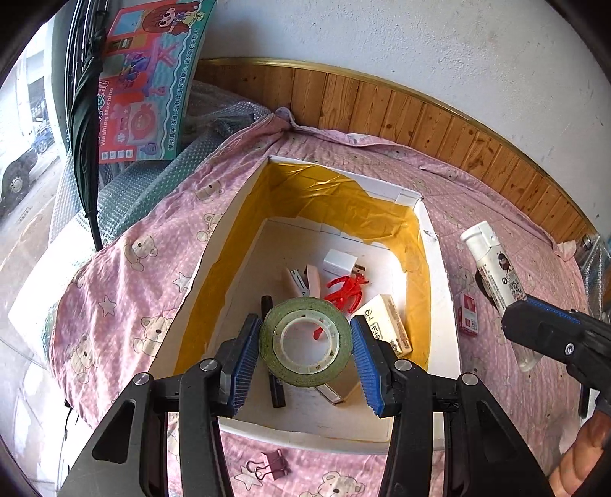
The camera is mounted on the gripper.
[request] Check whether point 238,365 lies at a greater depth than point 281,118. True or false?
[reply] False
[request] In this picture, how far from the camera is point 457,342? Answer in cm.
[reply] 15.3 centimetres
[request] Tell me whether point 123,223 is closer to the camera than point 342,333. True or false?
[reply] False
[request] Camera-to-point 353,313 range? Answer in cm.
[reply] 28.7 centimetres
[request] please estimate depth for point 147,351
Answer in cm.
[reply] 22.0 centimetres
